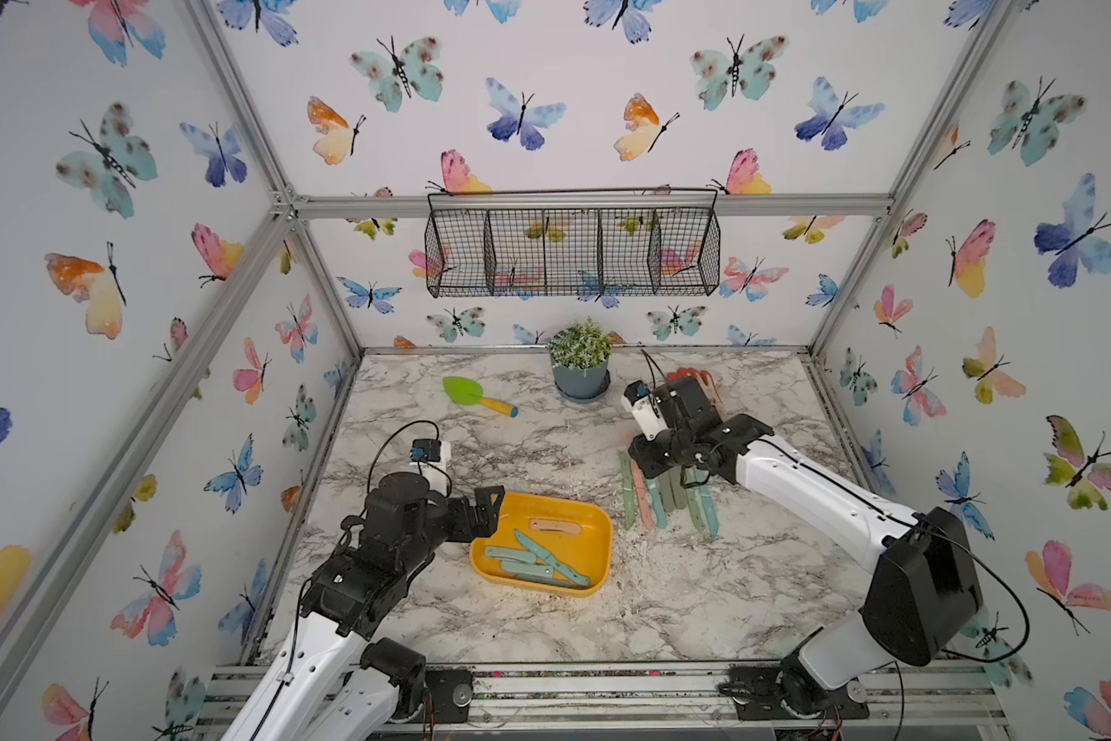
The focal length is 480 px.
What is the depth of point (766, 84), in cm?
81.7
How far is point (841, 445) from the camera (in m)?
1.078
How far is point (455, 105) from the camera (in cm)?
84.0
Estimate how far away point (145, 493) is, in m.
0.667
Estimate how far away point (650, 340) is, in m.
1.271
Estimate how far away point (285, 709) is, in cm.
43.9
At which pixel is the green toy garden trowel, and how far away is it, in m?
(466, 391), 1.155 m
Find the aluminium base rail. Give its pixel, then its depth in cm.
(507, 695), 76.6 cm
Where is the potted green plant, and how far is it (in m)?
(581, 352), 1.012 m
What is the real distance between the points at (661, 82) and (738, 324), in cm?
60.1
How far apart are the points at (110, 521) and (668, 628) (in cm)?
78.1
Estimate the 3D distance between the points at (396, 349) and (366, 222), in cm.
35.6
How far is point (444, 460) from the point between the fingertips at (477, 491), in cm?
11.3
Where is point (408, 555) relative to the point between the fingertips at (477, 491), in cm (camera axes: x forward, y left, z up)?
-18.2, 5.0, -4.0
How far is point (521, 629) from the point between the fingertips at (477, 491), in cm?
26.4
